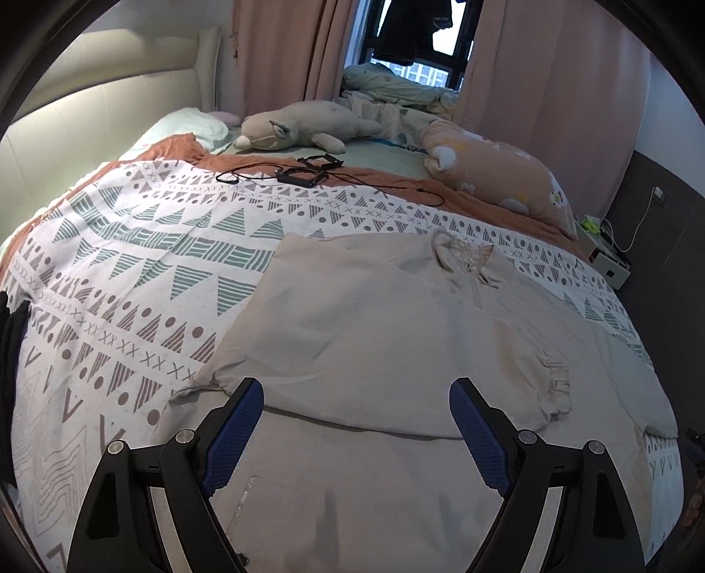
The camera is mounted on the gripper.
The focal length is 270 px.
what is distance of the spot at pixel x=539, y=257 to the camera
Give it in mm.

Estimated at 594 millimetres.

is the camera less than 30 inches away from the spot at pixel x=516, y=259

yes

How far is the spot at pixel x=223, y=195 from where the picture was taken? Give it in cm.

About 52.8 centimetres.

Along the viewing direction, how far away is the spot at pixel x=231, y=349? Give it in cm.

25.8 centimetres, roughly.

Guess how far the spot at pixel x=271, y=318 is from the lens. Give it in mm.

I'd estimate 307 millimetres.

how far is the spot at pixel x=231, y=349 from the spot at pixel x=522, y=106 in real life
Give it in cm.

My estimate is 166.9 centimetres.

